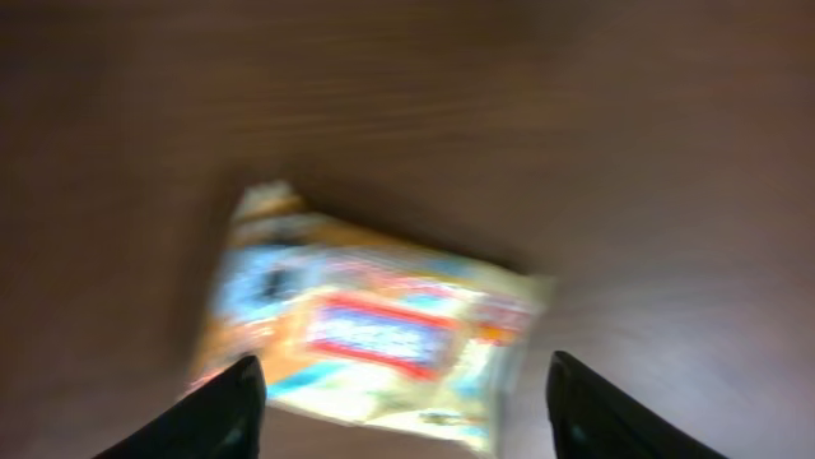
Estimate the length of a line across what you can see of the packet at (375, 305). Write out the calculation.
Real size ~ 12.3 cm
Endpoints: (342, 422), (394, 239)
Apparent size = sqrt((394 - 342)**2 + (422 - 239)**2) = 190 px
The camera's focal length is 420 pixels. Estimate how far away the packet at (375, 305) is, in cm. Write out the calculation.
Distance = focal length * real size / apparent size = 420 * 12.3 / 190 = 27.2 cm
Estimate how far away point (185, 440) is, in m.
0.063
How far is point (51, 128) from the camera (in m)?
0.250
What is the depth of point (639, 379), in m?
0.316
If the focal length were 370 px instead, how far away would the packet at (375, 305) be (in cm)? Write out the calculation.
Distance = focal length * real size / apparent size = 370 * 12.3 / 190 = 24.0 cm
